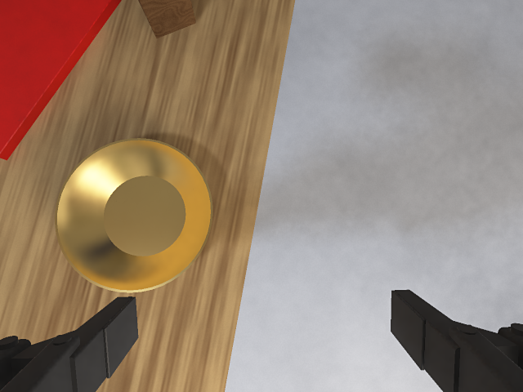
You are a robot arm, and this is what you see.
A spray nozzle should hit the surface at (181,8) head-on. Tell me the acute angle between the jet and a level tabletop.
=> About 0 deg
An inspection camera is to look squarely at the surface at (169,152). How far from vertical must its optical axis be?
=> About 51 deg
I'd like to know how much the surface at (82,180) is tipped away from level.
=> About 47 deg
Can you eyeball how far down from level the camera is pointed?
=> About 81 deg
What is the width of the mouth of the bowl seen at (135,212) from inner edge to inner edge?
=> About 9.3 cm
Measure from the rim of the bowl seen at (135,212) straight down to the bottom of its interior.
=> About 1.9 cm
